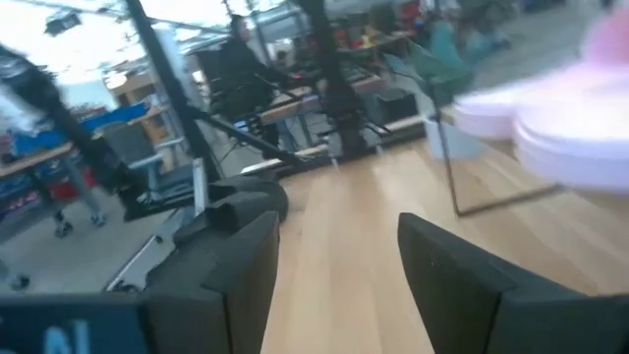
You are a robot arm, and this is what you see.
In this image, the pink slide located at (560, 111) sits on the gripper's right.
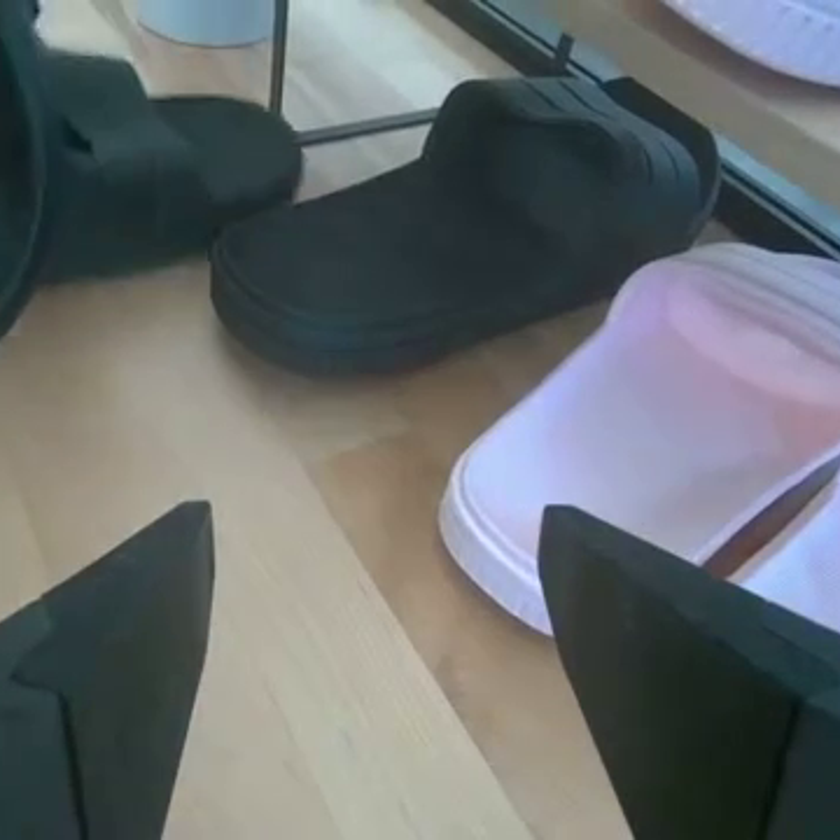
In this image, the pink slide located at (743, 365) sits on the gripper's right.
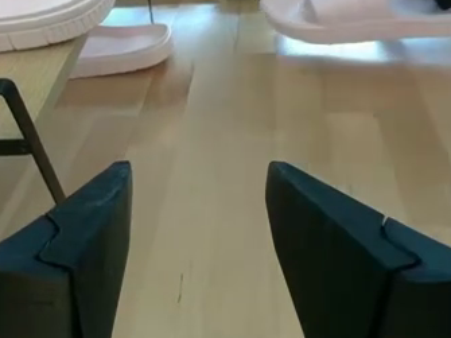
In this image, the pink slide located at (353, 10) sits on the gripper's right.
